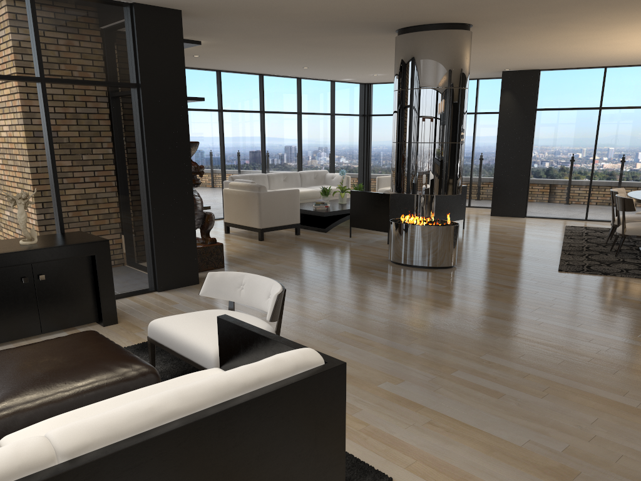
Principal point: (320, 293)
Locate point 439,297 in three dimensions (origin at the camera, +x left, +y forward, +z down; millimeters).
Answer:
(-1201, 5567, 37)

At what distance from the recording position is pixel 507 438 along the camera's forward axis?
9.73 feet

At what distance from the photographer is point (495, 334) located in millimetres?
4513

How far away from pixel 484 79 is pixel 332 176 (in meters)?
3.83

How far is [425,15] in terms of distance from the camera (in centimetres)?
562

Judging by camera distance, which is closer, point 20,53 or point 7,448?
point 7,448

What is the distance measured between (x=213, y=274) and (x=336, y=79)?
9.30 meters

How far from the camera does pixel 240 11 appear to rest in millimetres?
5404

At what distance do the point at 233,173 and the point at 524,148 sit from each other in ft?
18.5

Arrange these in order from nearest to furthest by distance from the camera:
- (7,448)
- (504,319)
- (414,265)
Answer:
(7,448) → (504,319) → (414,265)

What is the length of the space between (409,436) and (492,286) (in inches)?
133

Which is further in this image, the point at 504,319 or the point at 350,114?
the point at 350,114

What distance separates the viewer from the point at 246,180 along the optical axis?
10228 mm

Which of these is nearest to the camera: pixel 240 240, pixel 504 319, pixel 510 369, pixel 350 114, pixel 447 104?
pixel 510 369

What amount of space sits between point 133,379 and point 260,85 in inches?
368

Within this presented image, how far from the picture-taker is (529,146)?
34.6 ft

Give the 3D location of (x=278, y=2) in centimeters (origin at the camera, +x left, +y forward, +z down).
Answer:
(38, 505, -266)

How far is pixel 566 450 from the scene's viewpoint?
2.85m

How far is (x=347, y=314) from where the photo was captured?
16.5 feet

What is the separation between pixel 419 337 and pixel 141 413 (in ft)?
10.3

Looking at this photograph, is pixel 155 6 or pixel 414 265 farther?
pixel 414 265

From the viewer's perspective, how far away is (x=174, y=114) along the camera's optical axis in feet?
18.0

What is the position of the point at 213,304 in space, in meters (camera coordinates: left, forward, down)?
(1.03, 5.34, 0.11)
